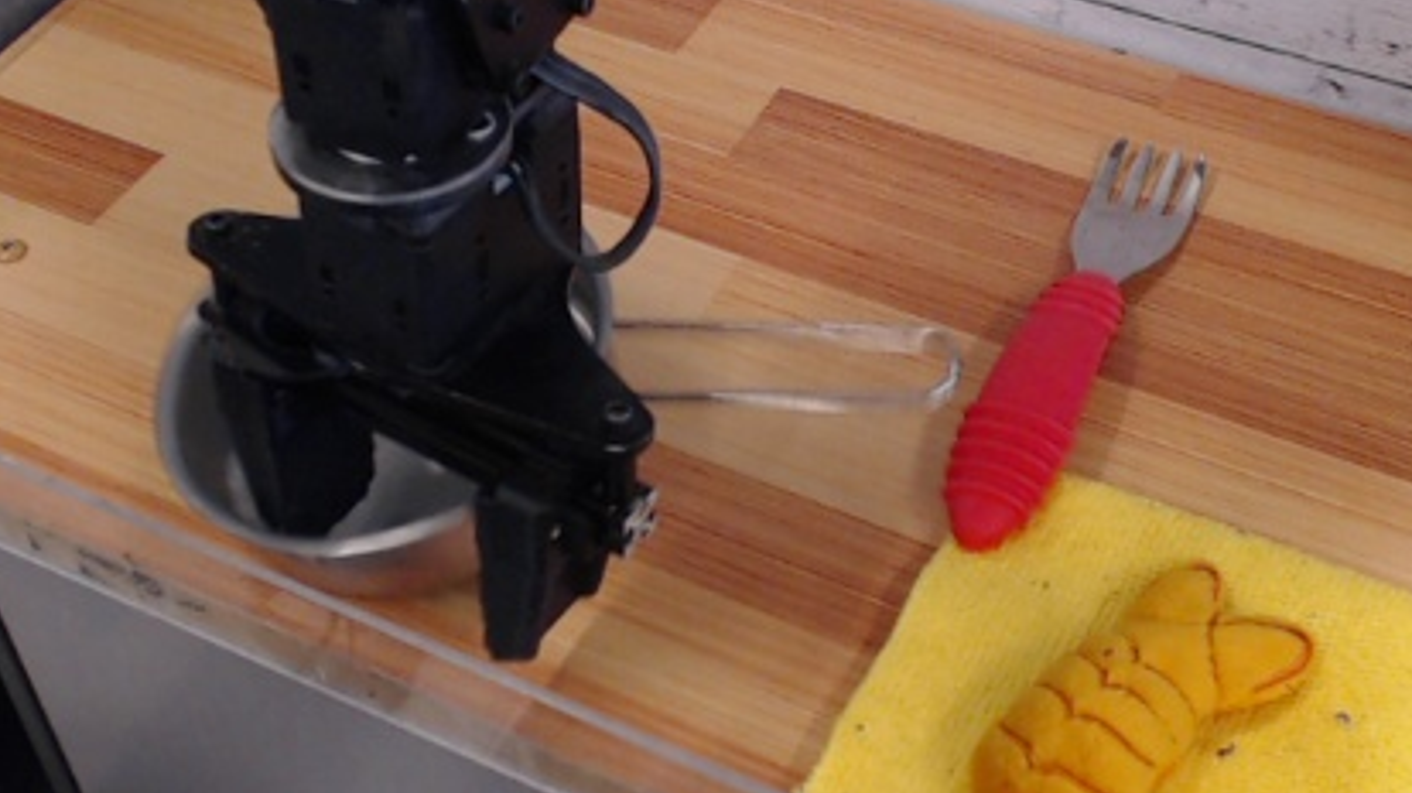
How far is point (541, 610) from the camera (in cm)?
38.0
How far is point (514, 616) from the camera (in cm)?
38.4
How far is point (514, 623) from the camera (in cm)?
38.5
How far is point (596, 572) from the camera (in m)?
0.403
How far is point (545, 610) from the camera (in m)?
0.380
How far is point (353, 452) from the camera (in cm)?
42.4
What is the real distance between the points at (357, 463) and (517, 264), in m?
0.078
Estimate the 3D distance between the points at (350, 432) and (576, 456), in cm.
7.4
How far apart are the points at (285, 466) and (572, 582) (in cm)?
6.0
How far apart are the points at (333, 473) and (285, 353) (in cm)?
3.6
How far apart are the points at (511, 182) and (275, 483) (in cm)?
8.9
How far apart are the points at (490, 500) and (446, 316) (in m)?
0.034
